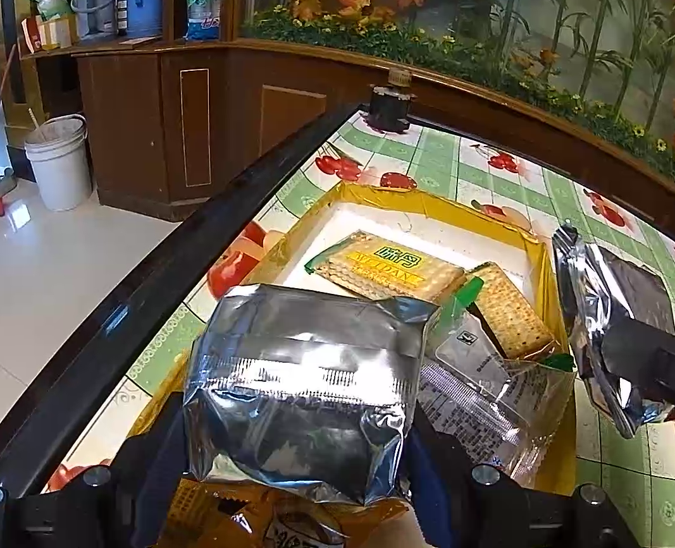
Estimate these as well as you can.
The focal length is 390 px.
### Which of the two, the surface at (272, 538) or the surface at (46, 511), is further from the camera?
The surface at (272, 538)

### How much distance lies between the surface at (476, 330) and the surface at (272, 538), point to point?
12.9cm

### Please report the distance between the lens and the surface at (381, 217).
32.9cm

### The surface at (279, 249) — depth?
24.0cm

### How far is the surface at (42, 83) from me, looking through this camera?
126.4cm

